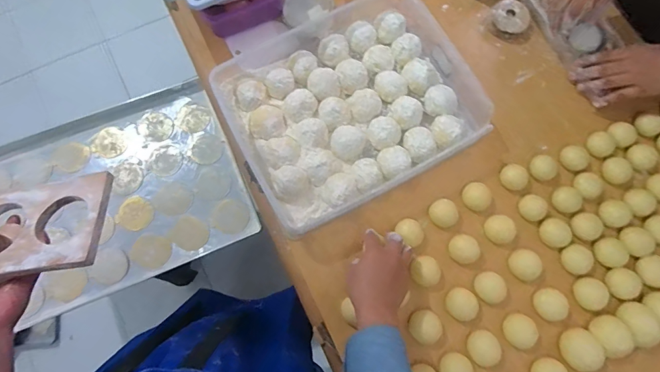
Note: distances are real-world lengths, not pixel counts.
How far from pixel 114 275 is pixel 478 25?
88.9 cm

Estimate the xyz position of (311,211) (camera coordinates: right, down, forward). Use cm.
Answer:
(-2.9, 3.8, 57.9)

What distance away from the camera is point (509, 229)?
1.889 feet

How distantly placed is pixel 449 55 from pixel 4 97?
5.712 feet

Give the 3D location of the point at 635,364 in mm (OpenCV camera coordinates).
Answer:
(429, 251, 562)

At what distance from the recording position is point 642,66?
58.9cm

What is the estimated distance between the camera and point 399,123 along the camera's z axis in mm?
605

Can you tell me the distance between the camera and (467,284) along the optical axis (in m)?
0.579

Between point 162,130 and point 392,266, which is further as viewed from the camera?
point 162,130

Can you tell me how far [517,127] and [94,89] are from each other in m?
1.663

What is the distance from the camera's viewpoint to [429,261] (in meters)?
0.568

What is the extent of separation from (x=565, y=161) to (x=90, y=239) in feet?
2.218

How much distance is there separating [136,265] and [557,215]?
0.829m

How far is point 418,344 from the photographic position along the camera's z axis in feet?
1.782

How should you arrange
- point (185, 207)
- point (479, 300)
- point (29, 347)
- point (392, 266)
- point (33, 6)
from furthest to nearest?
point (33, 6) → point (29, 347) → point (185, 207) → point (479, 300) → point (392, 266)

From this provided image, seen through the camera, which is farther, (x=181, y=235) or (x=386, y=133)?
(x=181, y=235)

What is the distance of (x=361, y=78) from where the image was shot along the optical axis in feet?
2.007

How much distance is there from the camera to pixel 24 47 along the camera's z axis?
161.0 centimetres

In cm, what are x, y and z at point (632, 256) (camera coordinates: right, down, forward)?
(45.4, 10.5, 59.6)

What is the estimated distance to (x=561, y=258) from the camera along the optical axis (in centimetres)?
58.6

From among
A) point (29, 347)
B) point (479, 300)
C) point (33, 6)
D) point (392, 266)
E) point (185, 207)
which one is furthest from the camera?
point (33, 6)

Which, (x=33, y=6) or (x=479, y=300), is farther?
(x=33, y=6)

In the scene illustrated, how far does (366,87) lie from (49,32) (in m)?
1.797
